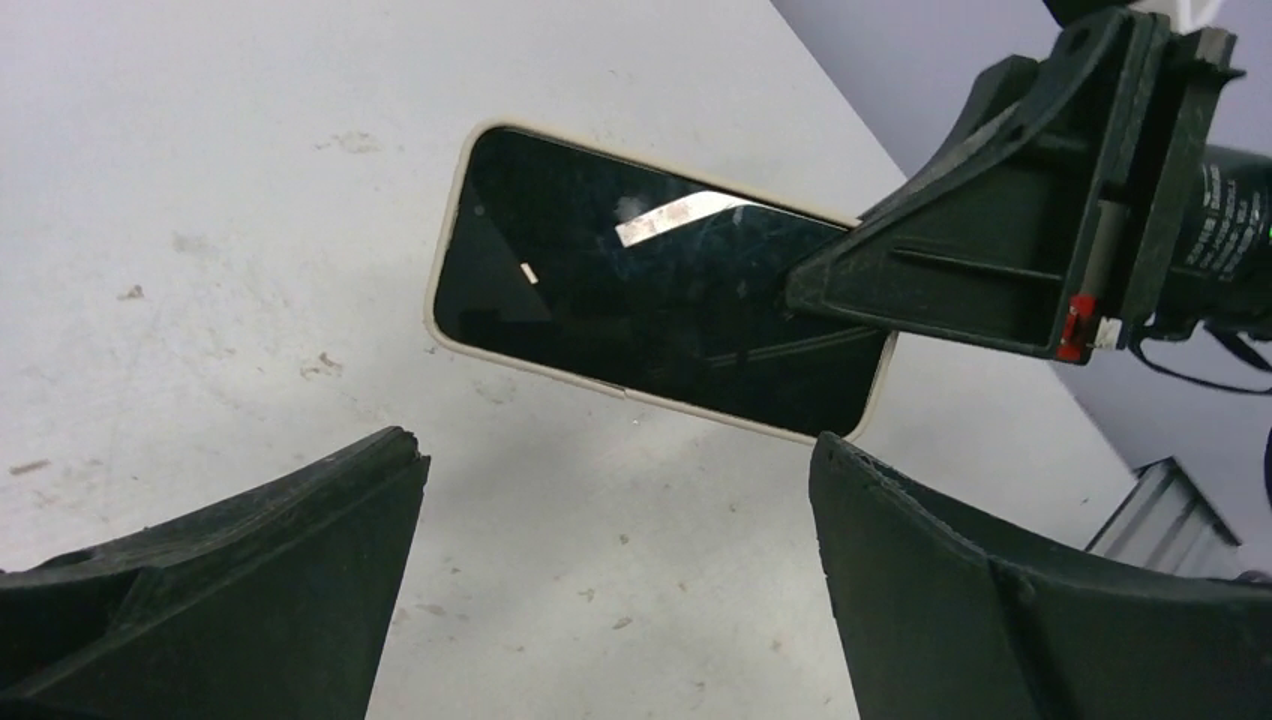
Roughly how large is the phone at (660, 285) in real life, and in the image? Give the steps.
True size ≈ 14.6 cm
Opposite edges: (444, 226), (890, 349)
Size in the image = sqrt((890 - 444)^2 + (349 - 226)^2) = 463 px
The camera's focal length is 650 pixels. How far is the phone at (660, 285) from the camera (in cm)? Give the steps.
Distance from the camera = focal length * true size / size in the image = 650 * 14.6 / 463 = 20.5 cm
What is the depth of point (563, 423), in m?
0.382
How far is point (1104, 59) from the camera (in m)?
0.181
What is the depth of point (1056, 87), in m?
0.183
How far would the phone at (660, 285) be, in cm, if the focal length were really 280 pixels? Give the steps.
Distance from the camera = focal length * true size / size in the image = 280 * 14.6 / 463 = 8.8 cm
